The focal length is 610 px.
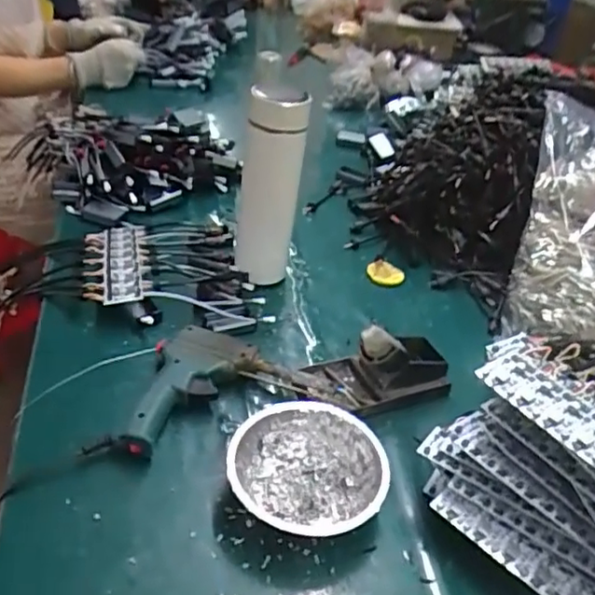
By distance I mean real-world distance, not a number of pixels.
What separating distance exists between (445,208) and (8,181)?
0.749 m

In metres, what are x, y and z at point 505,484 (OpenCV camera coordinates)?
(0.153, 0.138, 0.452)

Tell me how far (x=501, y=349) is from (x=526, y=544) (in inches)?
5.73

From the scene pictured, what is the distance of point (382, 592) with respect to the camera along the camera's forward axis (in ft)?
1.503

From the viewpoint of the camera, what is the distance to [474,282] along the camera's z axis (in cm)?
76.6

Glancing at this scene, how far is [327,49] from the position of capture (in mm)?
1412

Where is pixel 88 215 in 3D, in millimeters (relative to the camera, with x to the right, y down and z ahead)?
(-271, -105, 792)

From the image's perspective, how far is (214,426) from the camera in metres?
0.567

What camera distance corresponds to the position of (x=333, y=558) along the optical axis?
477mm

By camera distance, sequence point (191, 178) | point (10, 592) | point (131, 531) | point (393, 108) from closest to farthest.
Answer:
point (10, 592)
point (131, 531)
point (191, 178)
point (393, 108)

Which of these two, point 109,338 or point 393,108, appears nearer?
point 109,338

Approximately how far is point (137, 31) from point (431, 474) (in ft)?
2.912

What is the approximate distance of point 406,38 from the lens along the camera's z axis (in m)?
1.328

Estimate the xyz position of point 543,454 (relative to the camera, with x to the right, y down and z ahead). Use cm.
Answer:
(17.7, 11.3, 44.2)

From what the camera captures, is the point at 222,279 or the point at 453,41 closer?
the point at 222,279

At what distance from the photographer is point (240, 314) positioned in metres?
0.673

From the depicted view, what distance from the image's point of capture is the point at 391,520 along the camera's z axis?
0.500 metres

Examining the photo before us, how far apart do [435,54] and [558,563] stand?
121.9 cm

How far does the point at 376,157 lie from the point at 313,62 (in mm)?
394

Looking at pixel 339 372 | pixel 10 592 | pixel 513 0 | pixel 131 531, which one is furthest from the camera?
pixel 513 0

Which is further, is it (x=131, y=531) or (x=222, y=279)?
(x=222, y=279)

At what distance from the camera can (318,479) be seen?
0.525 m

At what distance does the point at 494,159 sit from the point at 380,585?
21.16 inches
